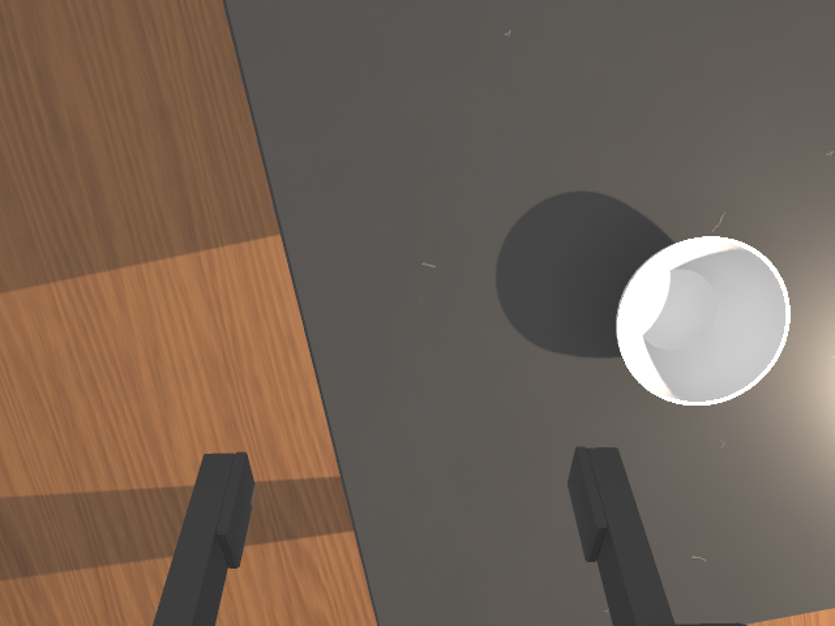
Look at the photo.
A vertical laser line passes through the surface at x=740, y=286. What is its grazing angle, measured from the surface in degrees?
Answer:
32
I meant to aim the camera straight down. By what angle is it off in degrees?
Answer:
11
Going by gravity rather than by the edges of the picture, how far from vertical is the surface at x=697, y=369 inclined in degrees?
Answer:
32
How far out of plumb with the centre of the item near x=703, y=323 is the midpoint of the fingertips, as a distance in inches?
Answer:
5.5
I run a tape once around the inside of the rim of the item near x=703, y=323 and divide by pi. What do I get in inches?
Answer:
3.1
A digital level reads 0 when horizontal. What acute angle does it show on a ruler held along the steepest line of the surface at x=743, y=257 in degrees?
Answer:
70
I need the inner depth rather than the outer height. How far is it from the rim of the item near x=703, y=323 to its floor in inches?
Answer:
1.3
